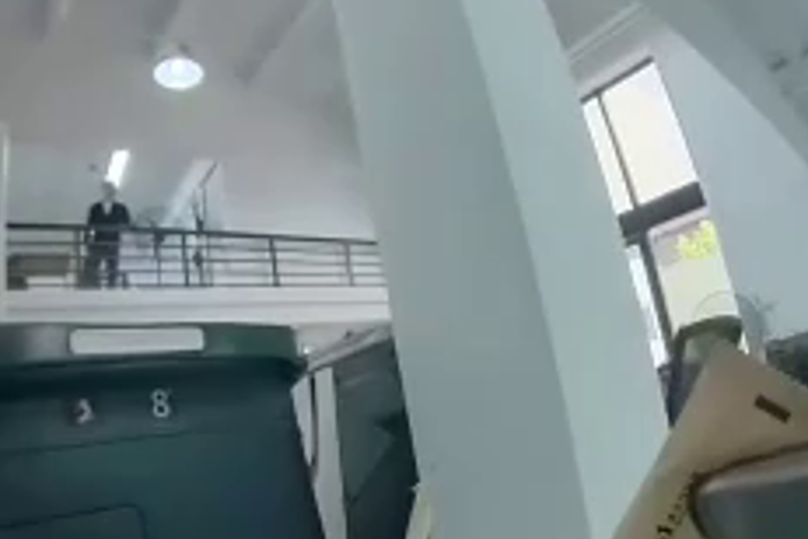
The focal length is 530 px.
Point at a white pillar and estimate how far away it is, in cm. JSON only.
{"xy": [463, 260], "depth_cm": 58.2}
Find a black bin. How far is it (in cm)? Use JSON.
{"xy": [57, 502], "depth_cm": 42.7}
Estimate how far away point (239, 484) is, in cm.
56.7
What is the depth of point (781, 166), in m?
4.02
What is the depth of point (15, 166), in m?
4.79
